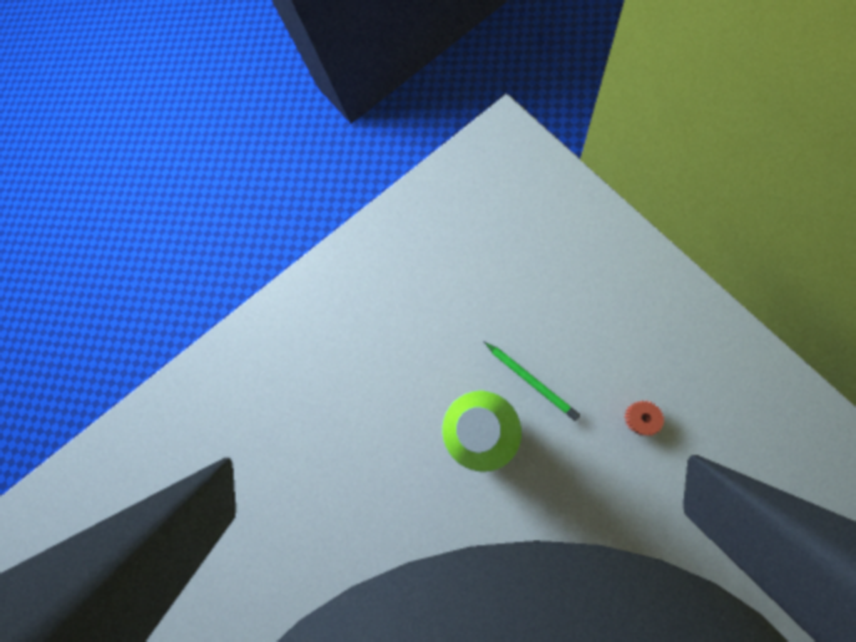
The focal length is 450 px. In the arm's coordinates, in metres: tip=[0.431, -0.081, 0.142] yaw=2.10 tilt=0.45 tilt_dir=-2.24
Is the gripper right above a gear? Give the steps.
Gear: at (651, 415)
Where the gripper would land: (488, 453)
Error right in the image ≈ 0.157 m
Error up in the image ≈ 0.032 m
Image right, in the arm's axes = (cos(yaw), sin(yaw)) = (cos(2.10), sin(2.10)) = (-0.505, 0.863)
Image up, in the arm's axes = (-sin(yaw), cos(yaw)) = (-0.863, -0.505)
Move = error right * image right + error up * image up = 0.157 * (-0.505, 0.863) + 0.032 * (-0.863, -0.505) = (-0.107, 0.119) m
New position = tip + move = (0.431, -0.081) + (-0.107, 0.119) = (0.324, 0.038) m
Length of the move = sqrt((-0.107)^2 + 0.119^2) = 0.160 m
Lined up (within 0.02 m)? 0.160 >= 0.02, so no
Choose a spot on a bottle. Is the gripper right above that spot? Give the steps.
Bottle: at (482, 432)
Where the gripper would land: (488, 453)
Error right in the image ≈ -0.004 m
Error up in the image ≈ 0.015 m
Image right, in the arm's axes = (cos(yaw), sin(yaw)) = (cos(2.10), sin(2.10)) = (-0.505, 0.863)
Image up, in the arm's axes = (-sin(yaw), cos(yaw)) = (-0.863, -0.505)
Move = error right * image right + error up * image up = -0.004 * (-0.505, 0.863) + 0.015 * (-0.863, -0.505) = (-0.011, -0.011) m
New position = tip + move = (0.431, -0.081) + (-0.011, -0.011) = (0.420, -0.092) m
Length of the move = sqrt((-0.011)^2 + (-0.011)^2) = 0.016 m
Lined up (within 0.02 m)? 0.016 < 0.02, so yes
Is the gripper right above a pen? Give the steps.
Pen: at (534, 382)
Where the gripper would land: (488, 453)
Error right in the image ≈ 0.046 m
Error up in the image ≈ 0.068 m
Image right, in the arm's axes = (cos(yaw), sin(yaw)) = (cos(2.10), sin(2.10)) = (-0.505, 0.863)
Image up, in the arm's axes = (-sin(yaw), cos(yaw)) = (-0.863, -0.505)
Move = error right * image right + error up * image up = 0.046 * (-0.505, 0.863) + 0.068 * (-0.863, -0.505) = (-0.082, 0.005) m
New position = tip + move = (0.431, -0.081) + (-0.082, 0.005) = (0.349, -0.076) m
Length of the move = sqrt((-0.082)^2 + 0.005^2) = 0.082 m
Lined up (within 0.02 m)? 0.082 >= 0.02, so no
